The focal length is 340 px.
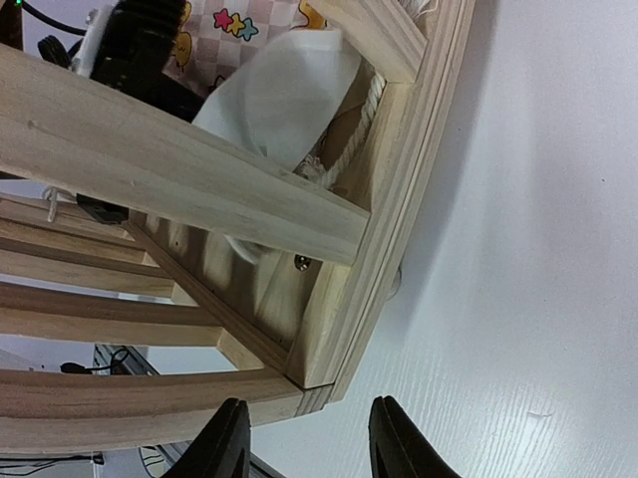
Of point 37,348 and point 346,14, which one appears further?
point 37,348

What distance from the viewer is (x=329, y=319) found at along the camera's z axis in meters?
0.158

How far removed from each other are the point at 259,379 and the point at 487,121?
0.799 ft

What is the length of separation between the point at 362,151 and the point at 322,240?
53 millimetres

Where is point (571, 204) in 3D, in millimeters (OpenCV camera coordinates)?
(177, -24, 187)

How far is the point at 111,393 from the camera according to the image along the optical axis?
0.338 ft

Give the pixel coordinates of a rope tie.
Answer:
[349, 150]

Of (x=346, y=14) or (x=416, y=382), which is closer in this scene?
(x=346, y=14)

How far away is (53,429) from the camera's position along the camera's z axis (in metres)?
0.079

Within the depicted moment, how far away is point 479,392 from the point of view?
0.202 meters

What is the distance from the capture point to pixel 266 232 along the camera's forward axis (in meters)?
0.114

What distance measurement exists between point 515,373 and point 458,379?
4.2cm

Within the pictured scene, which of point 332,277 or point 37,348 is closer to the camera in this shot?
point 332,277

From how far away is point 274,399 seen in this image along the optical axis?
14.4 centimetres

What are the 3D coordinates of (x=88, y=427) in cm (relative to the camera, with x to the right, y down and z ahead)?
(-7.8, 6.6, 8.9)

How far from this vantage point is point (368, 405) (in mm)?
254

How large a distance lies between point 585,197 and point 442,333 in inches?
5.59

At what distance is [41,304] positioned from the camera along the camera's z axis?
0.124 m
